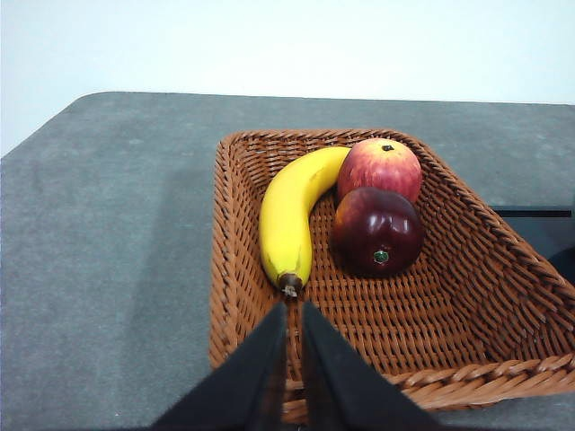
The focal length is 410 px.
Before I pick it up, is the dark purple round fruit @ (375, 241) wider than 5cm? True or false? True.
From where this photo was taken, how far away is the wicker basket @ (468, 329)? Approx. 26.4cm.
